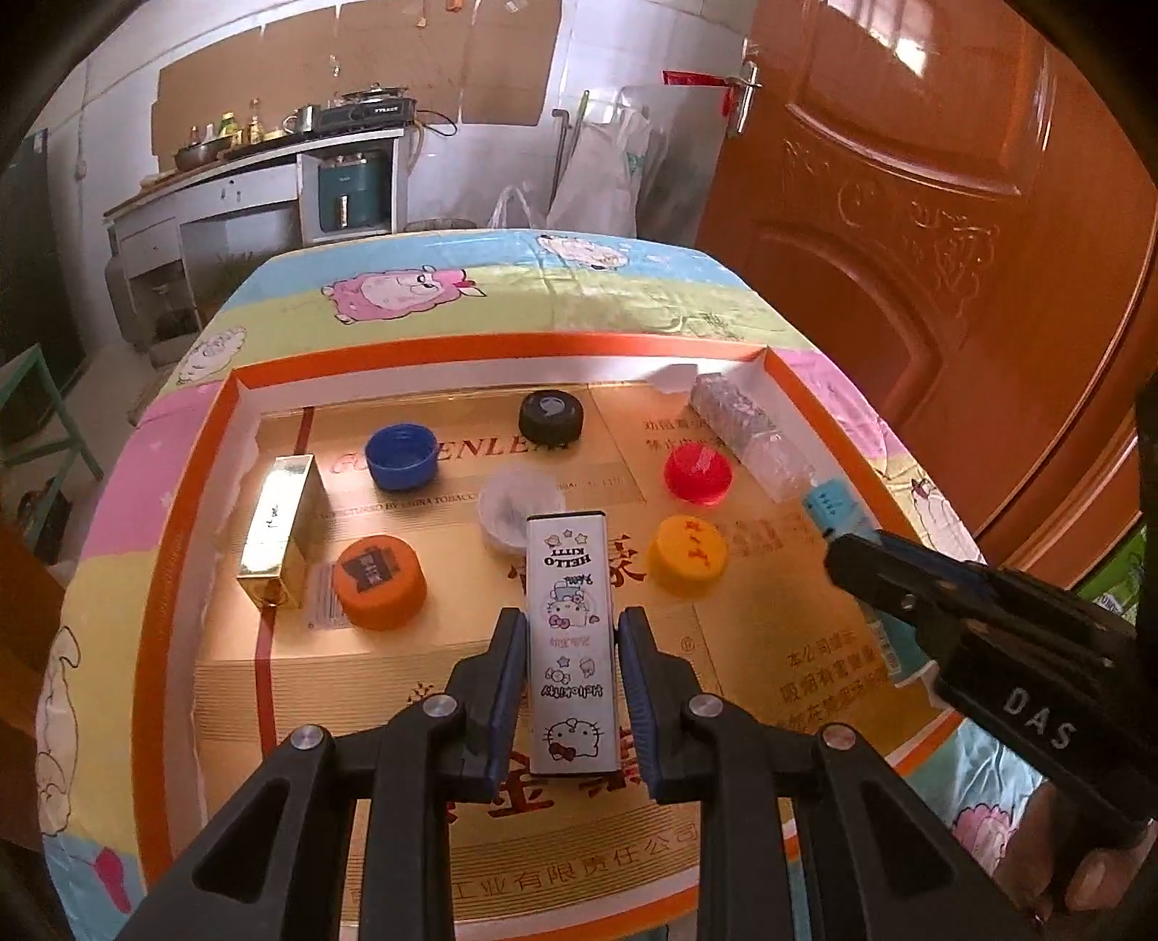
**Hey, which is nearer the camera, the cartoon-print quilt located at (512, 279) or the gold lighter located at (271, 573)?**
The gold lighter.

**Grasp planning: width of the black cap located at (548, 413)?**
2.9 centimetres.

**Depth reading at the white Hello Kitty lighter located at (569, 583)?**
12.6 centimetres.

